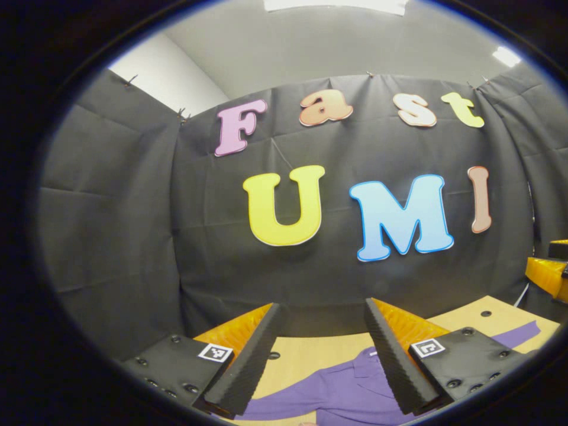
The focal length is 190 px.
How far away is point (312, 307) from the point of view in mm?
660

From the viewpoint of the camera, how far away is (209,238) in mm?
887

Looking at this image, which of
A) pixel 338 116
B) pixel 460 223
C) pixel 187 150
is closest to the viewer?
pixel 460 223

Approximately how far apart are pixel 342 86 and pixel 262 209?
0.882 m

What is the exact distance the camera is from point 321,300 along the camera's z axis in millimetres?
659

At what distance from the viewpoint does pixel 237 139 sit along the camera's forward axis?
94.3cm

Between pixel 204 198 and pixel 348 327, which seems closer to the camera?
pixel 348 327

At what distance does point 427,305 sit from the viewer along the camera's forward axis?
546 mm

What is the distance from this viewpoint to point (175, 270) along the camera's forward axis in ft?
3.096

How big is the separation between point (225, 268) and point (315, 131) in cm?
84.5

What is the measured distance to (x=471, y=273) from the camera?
0.508 meters

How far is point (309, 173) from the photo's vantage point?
30.41 inches

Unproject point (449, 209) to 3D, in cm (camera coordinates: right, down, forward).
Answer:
(68.4, -2.5, 56.4)

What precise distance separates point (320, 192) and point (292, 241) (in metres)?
0.250

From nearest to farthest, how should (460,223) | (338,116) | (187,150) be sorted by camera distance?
(460,223) → (338,116) → (187,150)

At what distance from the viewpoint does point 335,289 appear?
64.9 centimetres

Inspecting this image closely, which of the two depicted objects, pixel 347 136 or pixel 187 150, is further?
pixel 187 150

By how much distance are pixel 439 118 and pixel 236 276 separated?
1370mm

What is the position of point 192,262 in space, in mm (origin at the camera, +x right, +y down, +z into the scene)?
(-504, 294, 906)

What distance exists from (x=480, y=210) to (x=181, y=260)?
1548 mm

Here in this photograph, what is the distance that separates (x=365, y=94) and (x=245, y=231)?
3.230 ft

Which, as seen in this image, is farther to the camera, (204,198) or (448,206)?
(204,198)

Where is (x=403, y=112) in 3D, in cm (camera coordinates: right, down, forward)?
(54.4, -56.8, 65.7)
